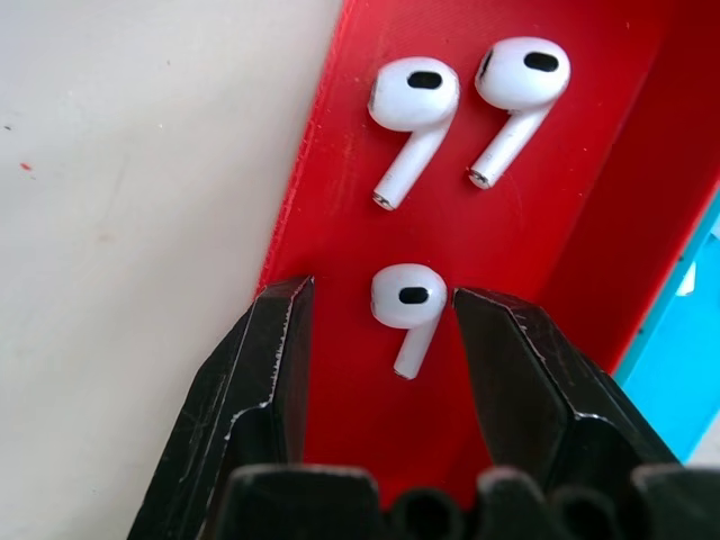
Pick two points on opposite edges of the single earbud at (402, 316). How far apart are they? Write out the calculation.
Actual span ≈ 1.7 cm
Opposite edges: (370, 305), (435, 329)
Span in pixels = √((435 − 370)² + (329 − 305)²) = 69 px
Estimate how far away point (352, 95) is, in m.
0.10
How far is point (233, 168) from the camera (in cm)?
10.0
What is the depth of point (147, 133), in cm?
9.6
